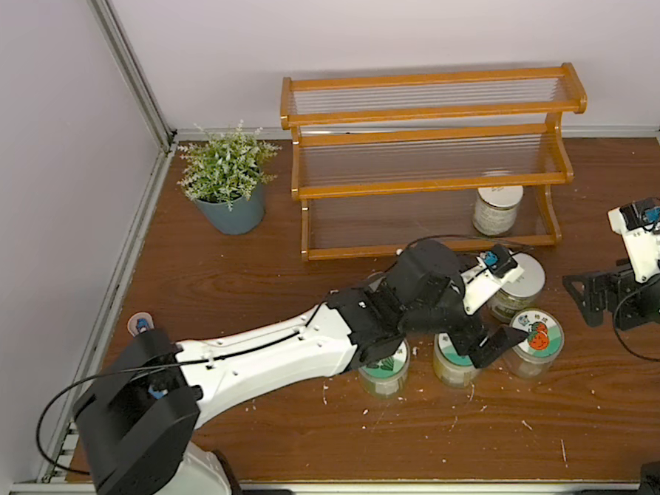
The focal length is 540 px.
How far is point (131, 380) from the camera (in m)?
0.45
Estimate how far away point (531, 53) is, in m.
1.10
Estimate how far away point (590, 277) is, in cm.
62.9
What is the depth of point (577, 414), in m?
0.84
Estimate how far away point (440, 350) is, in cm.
81.9
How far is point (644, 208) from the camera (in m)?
0.61
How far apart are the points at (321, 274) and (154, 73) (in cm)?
58.4
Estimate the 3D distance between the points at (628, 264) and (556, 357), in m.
0.27
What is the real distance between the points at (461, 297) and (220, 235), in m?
0.57
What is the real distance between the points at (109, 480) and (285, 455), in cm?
42.9
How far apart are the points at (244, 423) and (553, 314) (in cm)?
51.9
